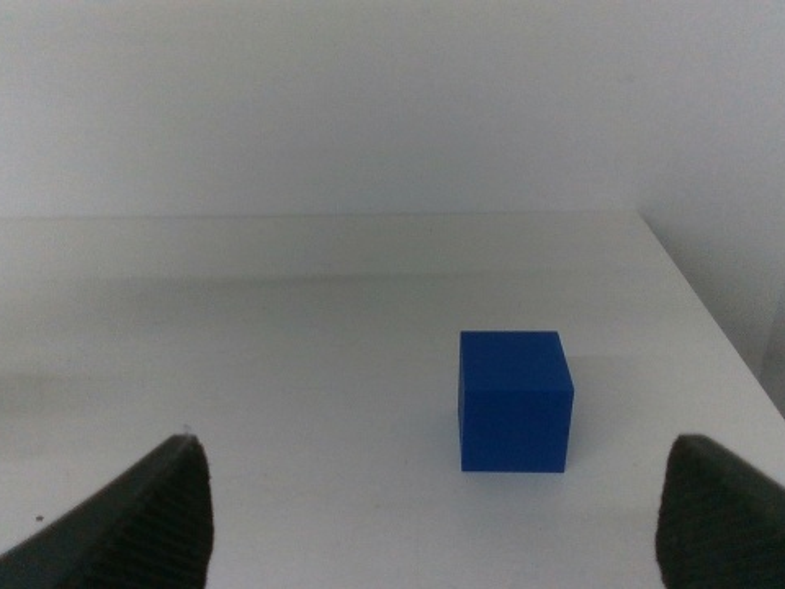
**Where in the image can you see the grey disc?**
There isn't a grey disc in this view.

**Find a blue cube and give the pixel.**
(514,401)

